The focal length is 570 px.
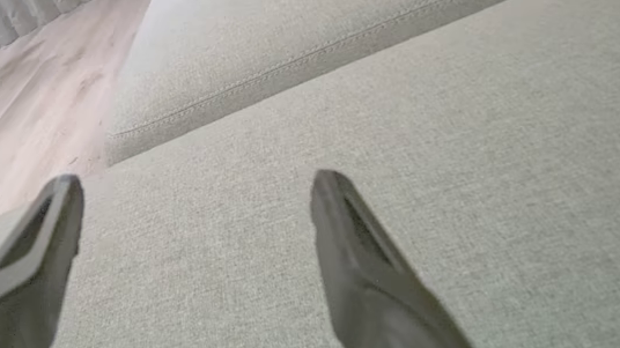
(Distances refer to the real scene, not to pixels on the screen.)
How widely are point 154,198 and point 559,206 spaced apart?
0.232 metres

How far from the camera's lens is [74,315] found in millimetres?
292

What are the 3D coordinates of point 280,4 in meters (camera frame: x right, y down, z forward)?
(-0.034, -0.199, 0.664)

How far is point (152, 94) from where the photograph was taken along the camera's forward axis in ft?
2.102

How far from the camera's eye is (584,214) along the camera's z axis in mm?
244

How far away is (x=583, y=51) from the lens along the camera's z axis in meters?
0.339

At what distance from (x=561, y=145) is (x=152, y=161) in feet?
0.913

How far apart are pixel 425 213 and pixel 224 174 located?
0.452ft

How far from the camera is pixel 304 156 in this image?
0.343 metres

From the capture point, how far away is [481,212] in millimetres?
262

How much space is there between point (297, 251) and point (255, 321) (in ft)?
0.139

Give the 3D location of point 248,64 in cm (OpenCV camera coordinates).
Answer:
(-6.7, -11.9, 61.1)

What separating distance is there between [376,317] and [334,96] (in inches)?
13.15

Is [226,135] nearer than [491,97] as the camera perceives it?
No

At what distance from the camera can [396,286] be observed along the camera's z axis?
83 mm

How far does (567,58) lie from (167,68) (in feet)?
1.481

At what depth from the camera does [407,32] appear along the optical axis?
1.961 ft

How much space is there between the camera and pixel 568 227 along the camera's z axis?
0.793 ft

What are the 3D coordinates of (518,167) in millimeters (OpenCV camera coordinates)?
(90, -4, 276)
